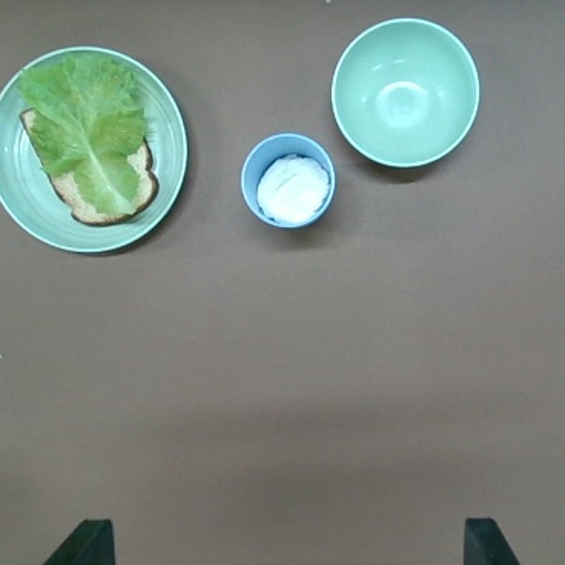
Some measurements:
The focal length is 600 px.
To get to the green plate seen at (22, 186), must the green bowl seen at (404, 86) move right or left in the picture? -> left
Is the green bowl seen at (404, 86) too wide relative to a 80 millimetres gripper opening? -> yep
Image question: is the green plate seen at (22, 186) up or down from the green bowl seen at (404, 86)? -> down
